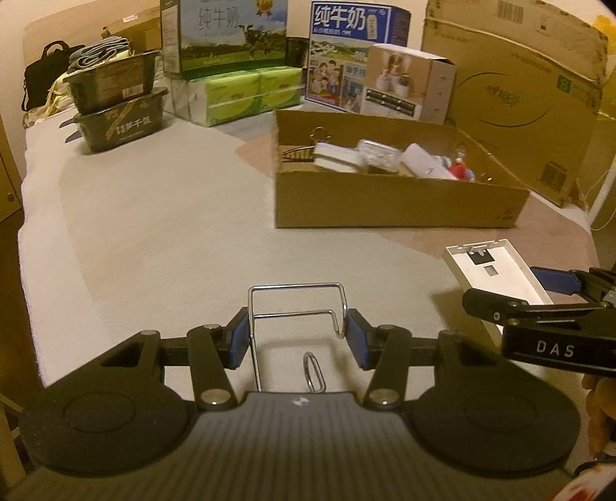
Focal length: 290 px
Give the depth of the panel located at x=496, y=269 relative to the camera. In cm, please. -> Roughly 20cm
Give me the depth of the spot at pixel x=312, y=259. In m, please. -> Roughly 0.26m
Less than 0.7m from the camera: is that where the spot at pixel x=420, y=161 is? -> Yes
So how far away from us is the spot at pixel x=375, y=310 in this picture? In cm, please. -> Roughly 23cm
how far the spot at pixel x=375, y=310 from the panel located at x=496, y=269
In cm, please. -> Roughly 11cm
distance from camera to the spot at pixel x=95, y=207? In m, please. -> Roughly 0.30m
